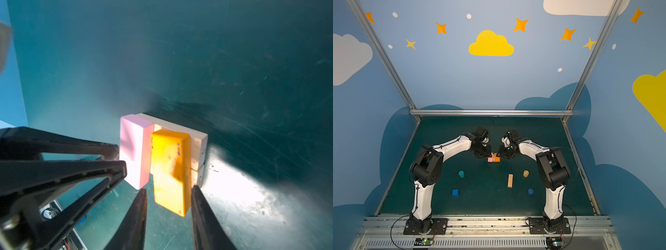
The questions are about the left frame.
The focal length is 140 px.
Operator: What's the distance between the gripper's fingertips and the orange bar at <169, 169> (millimeters)?
Robot: About 16 millimetres straight-line.
